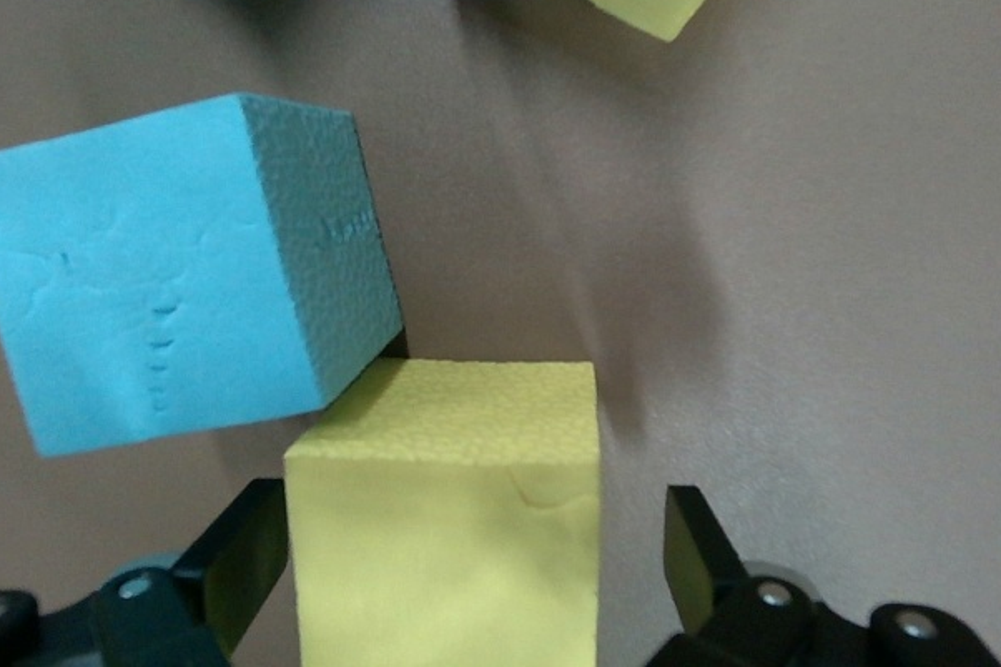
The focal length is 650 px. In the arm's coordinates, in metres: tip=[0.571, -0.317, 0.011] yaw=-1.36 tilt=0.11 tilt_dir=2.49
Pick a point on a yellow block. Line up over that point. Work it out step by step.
Yellow block: pixel (448, 519)
Going straight down, the gripper lands at: (476, 518)
Error right in the image ≈ 0.001 m
Error up in the image ≈ 0.023 m
Image right, in the arm's axes = (cos(yaw), sin(yaw)) = (cos(-1.36), sin(-1.36)) = (0.209, -0.978)
Image up, in the arm's axes = (-sin(yaw), cos(yaw)) = (0.978, 0.209)
Move = error right × image right + error up × image up = 0.001 × (0.209, -0.978) + 0.023 × (0.978, 0.209) = (0.023, 0.004) m
Goal = tip + move = (0.571, -0.317) + (0.023, 0.004) = (0.594, -0.313) m
Distance to move = √(0.023² + 0.004²) = 0.023 m
Already lined up (within 0.02 m)? 0.023 ≥ 0.02, so no
